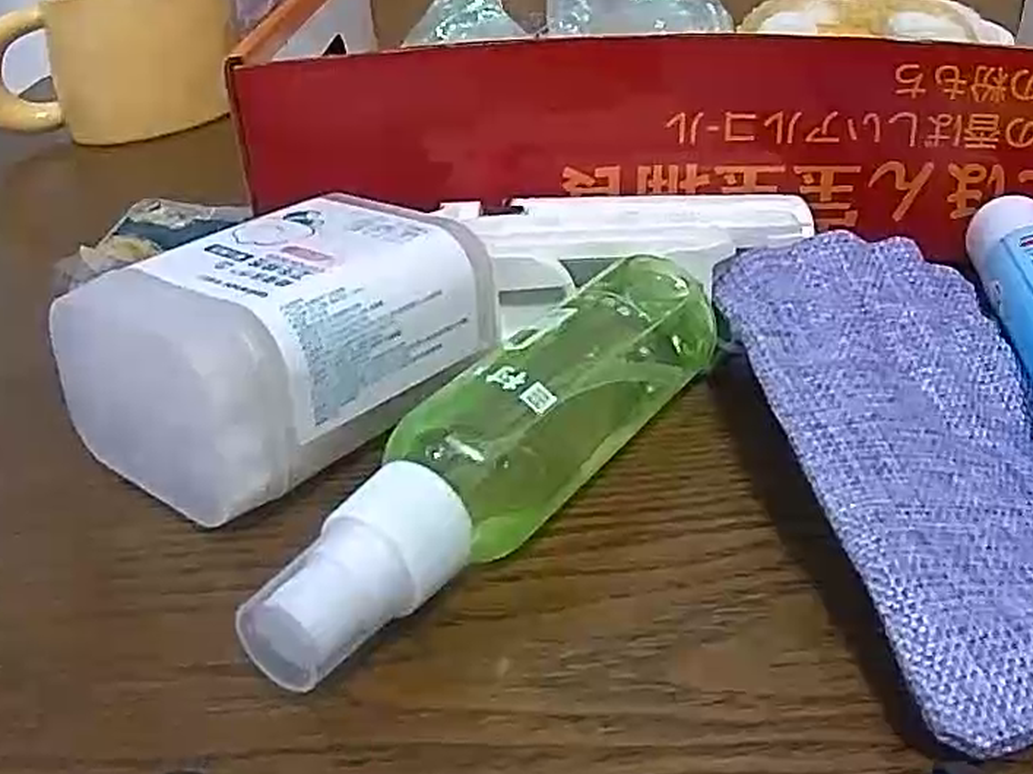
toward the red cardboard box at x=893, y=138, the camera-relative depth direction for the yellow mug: closer
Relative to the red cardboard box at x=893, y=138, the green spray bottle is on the left in the image.
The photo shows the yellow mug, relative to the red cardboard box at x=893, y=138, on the left.
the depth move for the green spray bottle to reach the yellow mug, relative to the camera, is farther
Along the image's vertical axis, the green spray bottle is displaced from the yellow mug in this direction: down.
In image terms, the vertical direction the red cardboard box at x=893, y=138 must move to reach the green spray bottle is down.
